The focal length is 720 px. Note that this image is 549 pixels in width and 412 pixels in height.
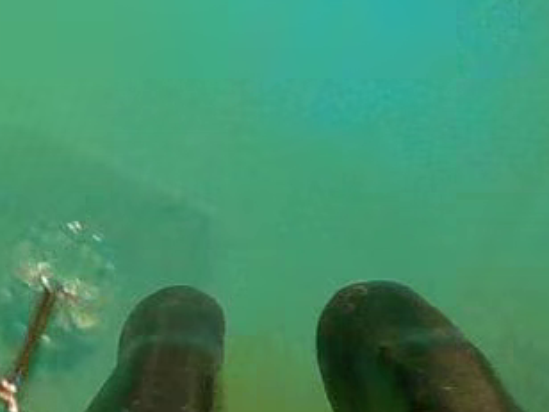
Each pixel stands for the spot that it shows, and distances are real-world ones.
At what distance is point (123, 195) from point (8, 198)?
2.4 centimetres

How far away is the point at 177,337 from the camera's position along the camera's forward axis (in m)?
0.08

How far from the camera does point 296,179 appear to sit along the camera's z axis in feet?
0.41

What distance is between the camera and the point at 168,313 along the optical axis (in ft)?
0.28

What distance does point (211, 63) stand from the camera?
12.9cm

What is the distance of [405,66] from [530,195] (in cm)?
2.9

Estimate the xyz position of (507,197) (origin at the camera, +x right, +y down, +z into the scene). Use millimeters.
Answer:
(37, -1, 119)

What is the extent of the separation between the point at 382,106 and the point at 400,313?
47 mm

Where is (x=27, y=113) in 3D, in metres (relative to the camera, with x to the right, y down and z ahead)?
(-0.047, -0.018, 0.136)

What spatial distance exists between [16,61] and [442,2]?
78 mm

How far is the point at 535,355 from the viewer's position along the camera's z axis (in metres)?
0.12

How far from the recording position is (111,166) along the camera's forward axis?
0.13m

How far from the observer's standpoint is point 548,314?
116 mm

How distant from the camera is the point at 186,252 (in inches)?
5.00

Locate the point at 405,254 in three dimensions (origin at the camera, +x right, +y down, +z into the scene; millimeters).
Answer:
(21, 8, 120)

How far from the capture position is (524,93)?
120 mm

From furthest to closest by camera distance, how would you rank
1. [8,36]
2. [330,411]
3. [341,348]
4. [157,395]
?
[8,36] → [330,411] → [341,348] → [157,395]

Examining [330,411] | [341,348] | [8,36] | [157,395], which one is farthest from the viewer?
[8,36]

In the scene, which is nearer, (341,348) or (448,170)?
(341,348)

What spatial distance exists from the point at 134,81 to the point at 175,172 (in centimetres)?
1.9

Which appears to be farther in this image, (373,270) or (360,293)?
(373,270)

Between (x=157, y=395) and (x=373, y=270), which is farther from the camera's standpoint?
(x=373, y=270)
